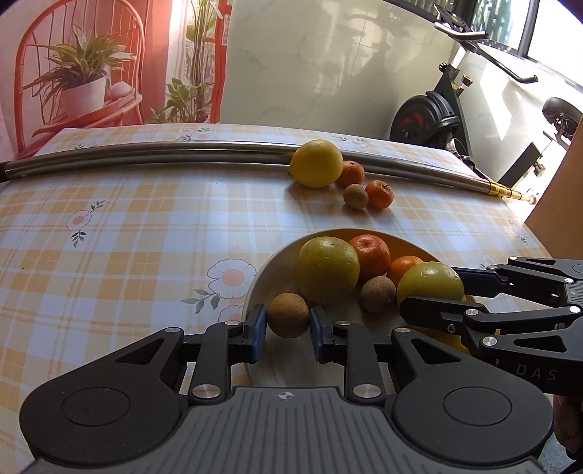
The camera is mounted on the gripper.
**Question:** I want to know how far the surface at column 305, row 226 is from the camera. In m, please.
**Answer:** 0.268 metres.

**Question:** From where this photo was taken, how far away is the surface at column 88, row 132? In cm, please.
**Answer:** 37.1 centimetres.

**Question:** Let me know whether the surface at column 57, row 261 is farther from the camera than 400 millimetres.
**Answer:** No.

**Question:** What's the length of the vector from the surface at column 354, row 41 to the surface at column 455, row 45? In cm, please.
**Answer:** 67.5 centimetres.

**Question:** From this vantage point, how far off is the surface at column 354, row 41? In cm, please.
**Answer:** 109.2 centimetres.

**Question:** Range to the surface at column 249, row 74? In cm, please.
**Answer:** 113.9 centimetres.

